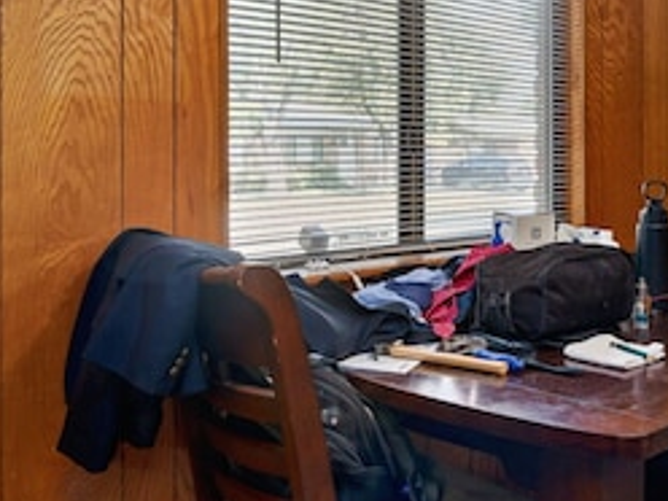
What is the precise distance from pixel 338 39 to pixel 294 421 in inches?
44.2

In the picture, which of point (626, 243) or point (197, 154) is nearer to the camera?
point (197, 154)

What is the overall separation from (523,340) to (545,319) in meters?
0.06

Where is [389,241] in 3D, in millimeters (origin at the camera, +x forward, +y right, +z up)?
(2271, 149, 26)

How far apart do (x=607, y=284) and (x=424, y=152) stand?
686mm

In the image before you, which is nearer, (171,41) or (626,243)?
(171,41)

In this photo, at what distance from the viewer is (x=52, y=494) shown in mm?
1789

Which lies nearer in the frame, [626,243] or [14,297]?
[14,297]

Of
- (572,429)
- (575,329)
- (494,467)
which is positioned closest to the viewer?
(572,429)

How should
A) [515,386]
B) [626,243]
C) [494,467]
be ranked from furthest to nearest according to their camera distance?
[626,243]
[494,467]
[515,386]

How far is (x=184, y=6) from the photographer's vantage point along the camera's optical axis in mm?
1834

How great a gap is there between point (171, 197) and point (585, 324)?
89 cm

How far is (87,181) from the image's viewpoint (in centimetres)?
177

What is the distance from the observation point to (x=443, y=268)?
2272 mm

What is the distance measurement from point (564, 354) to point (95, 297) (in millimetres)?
864

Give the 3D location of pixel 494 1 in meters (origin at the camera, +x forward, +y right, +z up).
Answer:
(2.44, 0.46, 0.72)

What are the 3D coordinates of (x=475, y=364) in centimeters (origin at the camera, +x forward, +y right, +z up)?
(162, 26, -21)

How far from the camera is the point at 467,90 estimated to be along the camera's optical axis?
7.89 feet

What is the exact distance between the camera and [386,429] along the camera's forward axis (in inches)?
59.9

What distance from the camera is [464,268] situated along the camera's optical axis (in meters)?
2.01

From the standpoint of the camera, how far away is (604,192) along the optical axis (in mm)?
2666

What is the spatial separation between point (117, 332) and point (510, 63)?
145 cm

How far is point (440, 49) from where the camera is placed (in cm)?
233
